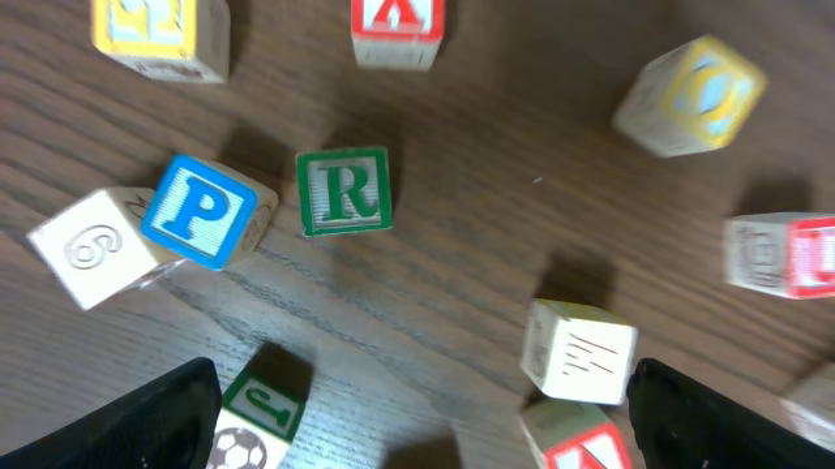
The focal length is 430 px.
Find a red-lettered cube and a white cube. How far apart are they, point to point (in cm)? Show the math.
Red-lettered cube: at (589, 442), depth ≈ 15.4 cm
White cube: at (578, 351), depth ≈ 15.2 cm
Difference across the image ≈ 3.5 cm
Depth difference = 15.4 − 15.2 = 0.2 cm
Total distance = √(difference across the image² + depth difference²) = √(3.5² + 0.2²) = 3.5 cm
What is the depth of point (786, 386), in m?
0.19
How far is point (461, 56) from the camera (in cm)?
17.0
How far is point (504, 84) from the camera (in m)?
0.17
